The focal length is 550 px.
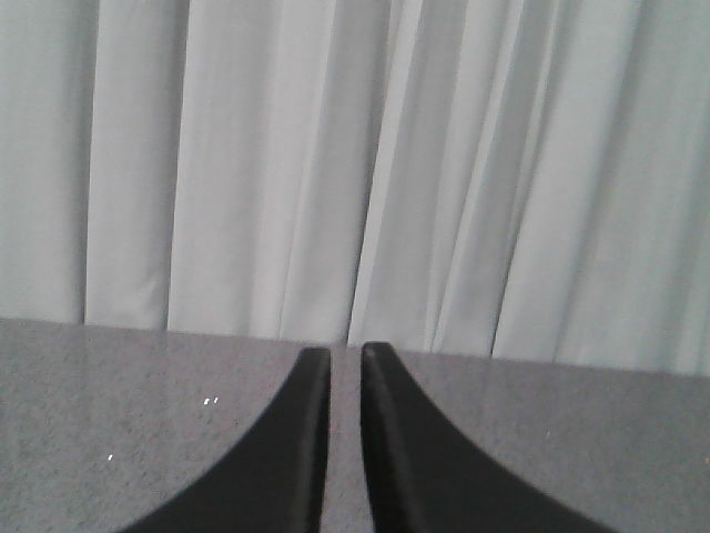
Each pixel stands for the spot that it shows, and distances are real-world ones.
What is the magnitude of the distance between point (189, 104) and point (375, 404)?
0.694m

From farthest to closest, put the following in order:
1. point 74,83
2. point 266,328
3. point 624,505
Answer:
1. point 266,328
2. point 74,83
3. point 624,505

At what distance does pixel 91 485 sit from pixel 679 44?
0.888 m

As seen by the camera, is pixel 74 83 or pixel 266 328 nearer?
pixel 74 83

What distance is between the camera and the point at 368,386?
120 mm

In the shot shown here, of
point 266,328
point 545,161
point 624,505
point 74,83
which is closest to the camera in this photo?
point 624,505

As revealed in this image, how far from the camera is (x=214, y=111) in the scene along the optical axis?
74.3cm

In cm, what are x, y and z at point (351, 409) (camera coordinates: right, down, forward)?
(1.1, 20.3, 67.9)

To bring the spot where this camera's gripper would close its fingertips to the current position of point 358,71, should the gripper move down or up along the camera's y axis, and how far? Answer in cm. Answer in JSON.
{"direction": "up", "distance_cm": 26.1}

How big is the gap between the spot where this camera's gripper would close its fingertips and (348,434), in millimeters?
544

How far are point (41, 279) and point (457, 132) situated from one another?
2.066ft

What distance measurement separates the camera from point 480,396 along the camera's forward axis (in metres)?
0.744

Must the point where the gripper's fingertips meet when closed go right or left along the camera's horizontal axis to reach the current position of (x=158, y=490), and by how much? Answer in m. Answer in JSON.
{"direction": "left", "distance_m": 0.170}

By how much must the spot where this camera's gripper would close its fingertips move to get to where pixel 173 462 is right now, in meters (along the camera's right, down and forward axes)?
(-0.168, 0.187, 0.434)

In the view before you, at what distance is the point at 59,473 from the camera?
1.710ft

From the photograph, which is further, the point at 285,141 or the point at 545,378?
the point at 545,378

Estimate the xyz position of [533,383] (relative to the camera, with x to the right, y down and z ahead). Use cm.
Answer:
(27.3, 19.9, 79.4)

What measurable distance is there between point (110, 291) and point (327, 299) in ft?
1.038

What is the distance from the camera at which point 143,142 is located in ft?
2.458

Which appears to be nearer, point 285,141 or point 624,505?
point 624,505

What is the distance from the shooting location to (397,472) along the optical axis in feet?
0.287

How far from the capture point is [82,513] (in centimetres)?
47.9

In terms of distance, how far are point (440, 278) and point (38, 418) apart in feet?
1.797

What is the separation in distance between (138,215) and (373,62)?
0.388 meters

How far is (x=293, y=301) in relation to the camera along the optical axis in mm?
828

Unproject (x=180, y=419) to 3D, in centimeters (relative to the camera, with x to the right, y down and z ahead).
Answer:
(-18.2, 19.6, 62.3)

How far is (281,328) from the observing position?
84.1 centimetres
